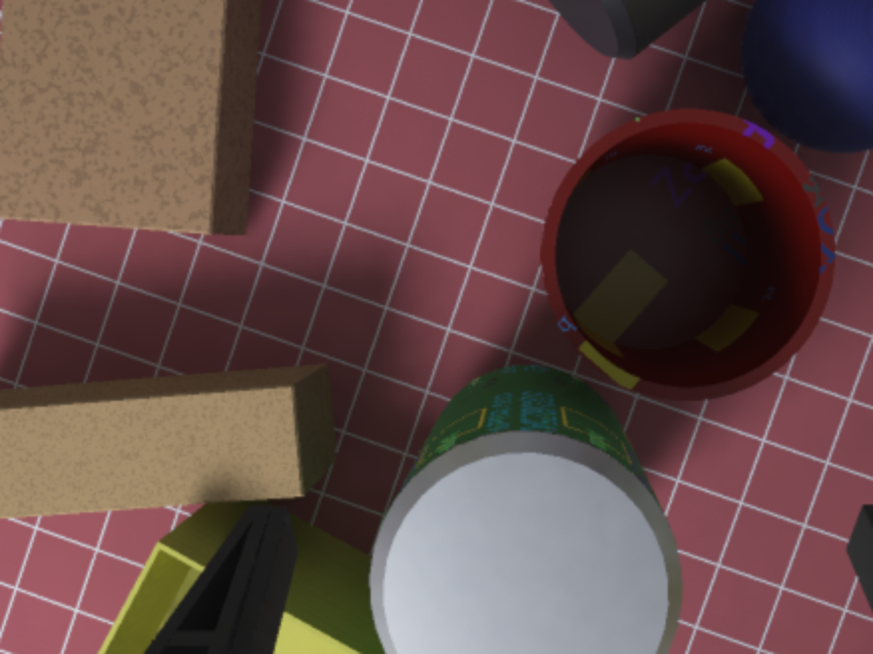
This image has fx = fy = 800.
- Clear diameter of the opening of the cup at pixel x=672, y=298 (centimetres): 7.1
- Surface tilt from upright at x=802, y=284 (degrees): 0
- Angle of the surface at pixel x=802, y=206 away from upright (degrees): 1
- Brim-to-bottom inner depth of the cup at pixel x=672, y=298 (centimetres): 7.4
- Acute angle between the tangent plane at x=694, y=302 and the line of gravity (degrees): 90
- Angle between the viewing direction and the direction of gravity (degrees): 9
